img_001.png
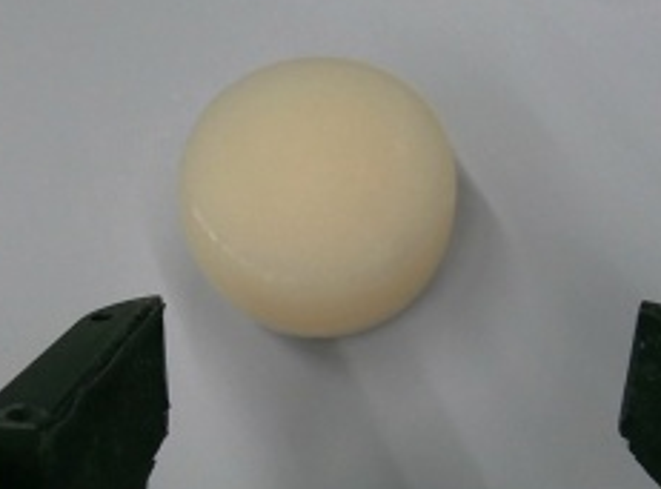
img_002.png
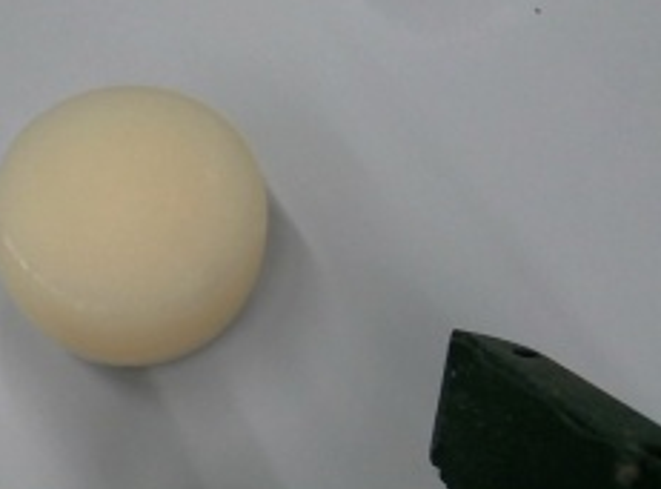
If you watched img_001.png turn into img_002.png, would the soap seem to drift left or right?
Left.
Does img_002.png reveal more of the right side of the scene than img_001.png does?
Yes.
